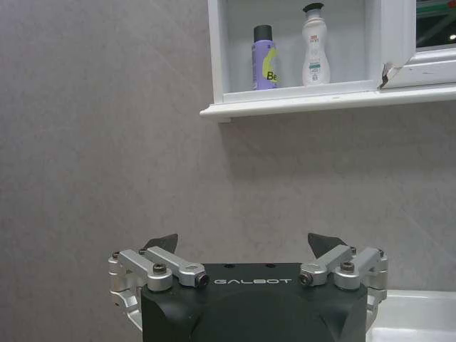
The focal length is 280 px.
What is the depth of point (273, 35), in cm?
54.2
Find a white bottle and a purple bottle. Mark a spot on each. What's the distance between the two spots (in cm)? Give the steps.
White bottle: pixel (315, 70), depth ~ 48.0 cm
Purple bottle: pixel (263, 49), depth ~ 48.8 cm
Difference across the image ~ 9.9 cm
Depth difference = 48.8 - 48.0 = 0.8 cm
Straight-line distance = sqrt(difference across the image**2 + depth difference**2) = sqrt(9.9**2 + 0.8**2) = 9.9 cm
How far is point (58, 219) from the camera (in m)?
0.676
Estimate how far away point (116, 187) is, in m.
0.641
